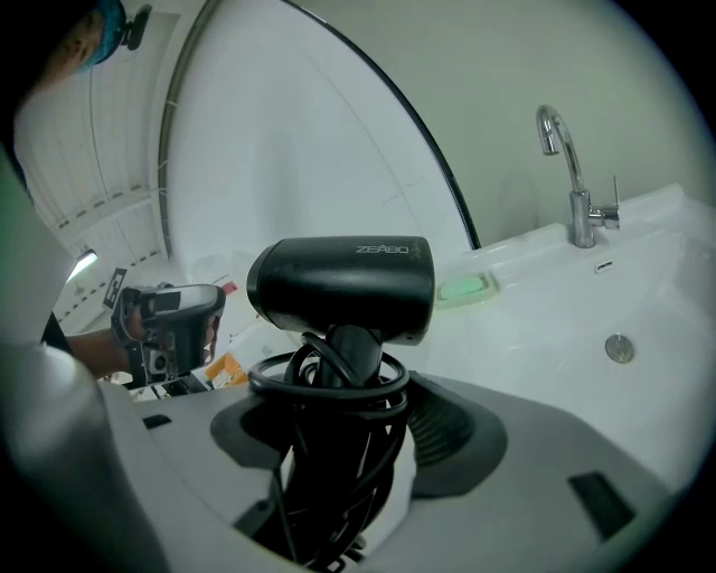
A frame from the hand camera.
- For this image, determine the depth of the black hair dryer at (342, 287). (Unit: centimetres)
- 9.7 centimetres
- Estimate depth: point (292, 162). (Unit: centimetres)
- 42.7 centimetres
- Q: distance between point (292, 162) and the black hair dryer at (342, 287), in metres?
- 0.536 metres
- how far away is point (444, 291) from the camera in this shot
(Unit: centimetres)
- 32.9 centimetres
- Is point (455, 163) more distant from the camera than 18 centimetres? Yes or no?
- yes
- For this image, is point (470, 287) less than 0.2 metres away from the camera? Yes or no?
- no
